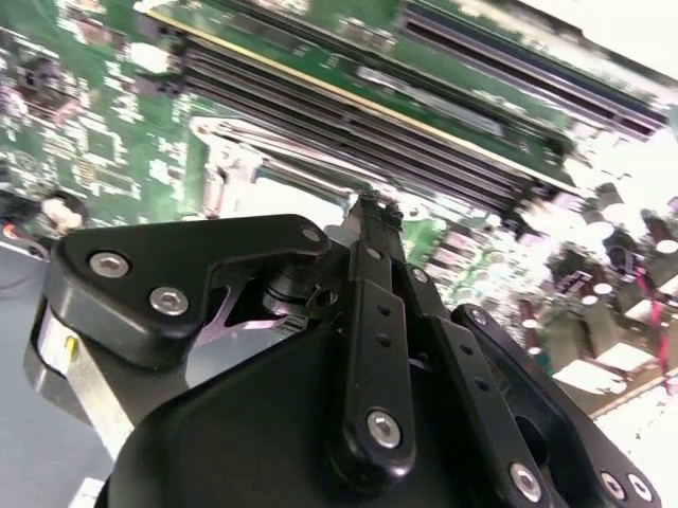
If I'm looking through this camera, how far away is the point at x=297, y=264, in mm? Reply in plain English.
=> The point at x=297, y=264 sits 106 millimeters from the camera.
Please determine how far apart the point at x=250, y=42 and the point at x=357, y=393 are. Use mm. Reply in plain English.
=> The Euclidean distance from the point at x=250, y=42 to the point at x=357, y=393 measures 101 millimeters.
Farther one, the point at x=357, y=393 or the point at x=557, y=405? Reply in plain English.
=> Of the point at x=357, y=393 and the point at x=557, y=405, the one with the larger depth is the point at x=557, y=405.
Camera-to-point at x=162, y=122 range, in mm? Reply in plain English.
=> The z-distance from the camera to the point at x=162, y=122 is 173 millimeters.
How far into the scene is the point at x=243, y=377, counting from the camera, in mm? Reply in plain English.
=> From the viewpoint of this photo, the point at x=243, y=377 is 69 millimeters away.
